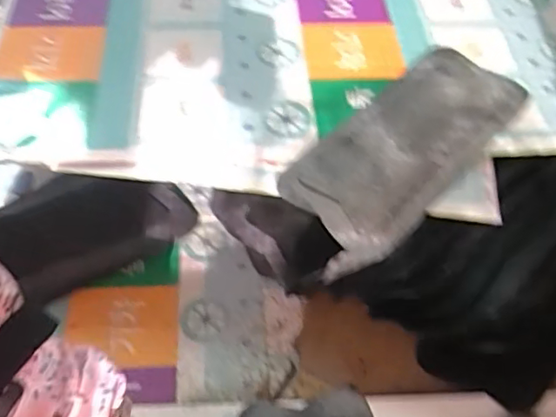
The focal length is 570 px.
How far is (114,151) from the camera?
0.43 m

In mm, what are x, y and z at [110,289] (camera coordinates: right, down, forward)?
(-140, 68, 481)

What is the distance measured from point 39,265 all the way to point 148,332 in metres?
0.13

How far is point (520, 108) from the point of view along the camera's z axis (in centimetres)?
46.9

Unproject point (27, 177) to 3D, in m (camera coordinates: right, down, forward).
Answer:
(-0.238, -0.030, 0.544)

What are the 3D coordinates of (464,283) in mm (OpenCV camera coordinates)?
(125, 50, 388)

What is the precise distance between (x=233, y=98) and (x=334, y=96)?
83mm

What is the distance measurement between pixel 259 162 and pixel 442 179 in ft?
0.45

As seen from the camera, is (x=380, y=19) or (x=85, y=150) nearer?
(x=85, y=150)

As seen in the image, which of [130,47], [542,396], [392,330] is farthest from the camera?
[130,47]

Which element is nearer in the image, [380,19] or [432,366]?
[432,366]

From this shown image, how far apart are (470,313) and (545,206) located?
0.348 feet

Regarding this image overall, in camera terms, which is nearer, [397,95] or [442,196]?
[442,196]

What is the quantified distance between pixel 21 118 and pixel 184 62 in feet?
0.46

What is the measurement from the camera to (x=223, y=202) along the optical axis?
0.51 meters

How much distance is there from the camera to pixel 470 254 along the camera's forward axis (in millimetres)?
401

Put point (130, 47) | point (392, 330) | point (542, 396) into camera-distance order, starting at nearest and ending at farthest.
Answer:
point (542, 396), point (392, 330), point (130, 47)

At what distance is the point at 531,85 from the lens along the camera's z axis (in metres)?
0.48

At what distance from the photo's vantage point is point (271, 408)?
0.41 meters

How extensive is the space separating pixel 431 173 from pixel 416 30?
16.2 cm

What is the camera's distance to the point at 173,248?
0.51 meters

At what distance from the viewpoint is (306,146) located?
443 mm

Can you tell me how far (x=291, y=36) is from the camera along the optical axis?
1.698 feet
